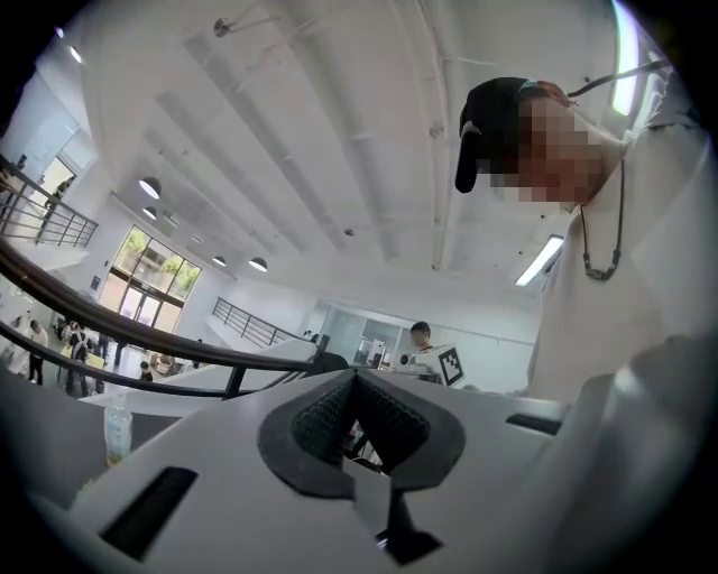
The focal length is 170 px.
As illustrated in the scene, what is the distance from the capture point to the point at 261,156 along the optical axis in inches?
96.33

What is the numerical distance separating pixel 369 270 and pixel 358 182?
7.766 feet

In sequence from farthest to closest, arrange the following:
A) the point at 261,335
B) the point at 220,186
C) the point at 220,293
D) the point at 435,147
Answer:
the point at 220,293 > the point at 261,335 > the point at 220,186 > the point at 435,147

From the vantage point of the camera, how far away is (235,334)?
5068 millimetres

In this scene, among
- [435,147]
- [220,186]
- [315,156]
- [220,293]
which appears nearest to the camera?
[435,147]

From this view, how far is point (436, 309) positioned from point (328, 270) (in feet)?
10.142

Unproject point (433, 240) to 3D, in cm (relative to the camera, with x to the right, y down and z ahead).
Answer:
(137.2, -81.8, 278.5)

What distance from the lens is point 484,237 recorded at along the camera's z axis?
7.812 feet

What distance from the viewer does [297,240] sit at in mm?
4822

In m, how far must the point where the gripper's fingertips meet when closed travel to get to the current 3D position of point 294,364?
1.135

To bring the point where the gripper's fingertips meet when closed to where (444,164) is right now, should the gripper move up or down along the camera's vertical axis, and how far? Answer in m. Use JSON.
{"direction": "up", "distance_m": 1.454}

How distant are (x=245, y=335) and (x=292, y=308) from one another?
2.039 meters

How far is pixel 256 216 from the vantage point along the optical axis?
401.4 cm

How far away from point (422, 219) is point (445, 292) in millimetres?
1636

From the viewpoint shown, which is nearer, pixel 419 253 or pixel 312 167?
pixel 312 167

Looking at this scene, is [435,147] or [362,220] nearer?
[435,147]

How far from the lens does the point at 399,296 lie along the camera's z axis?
378.3 cm

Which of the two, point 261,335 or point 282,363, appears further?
point 261,335

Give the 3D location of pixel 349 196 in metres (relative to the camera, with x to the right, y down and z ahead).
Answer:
(-0.125, -1.696, 2.964)

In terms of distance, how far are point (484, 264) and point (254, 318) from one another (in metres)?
6.577

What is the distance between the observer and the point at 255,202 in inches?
136.75

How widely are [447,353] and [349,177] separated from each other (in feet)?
10.071

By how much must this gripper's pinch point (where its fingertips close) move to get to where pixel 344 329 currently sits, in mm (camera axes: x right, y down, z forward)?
(-364, 1314, 5195)

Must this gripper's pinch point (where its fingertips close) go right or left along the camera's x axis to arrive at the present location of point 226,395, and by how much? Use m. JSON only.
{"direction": "left", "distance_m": 0.644}

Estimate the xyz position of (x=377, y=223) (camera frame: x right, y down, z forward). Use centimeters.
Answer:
(42.1, -123.9, 319.2)

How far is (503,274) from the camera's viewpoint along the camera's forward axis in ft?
9.256

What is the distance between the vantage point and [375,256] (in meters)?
4.423
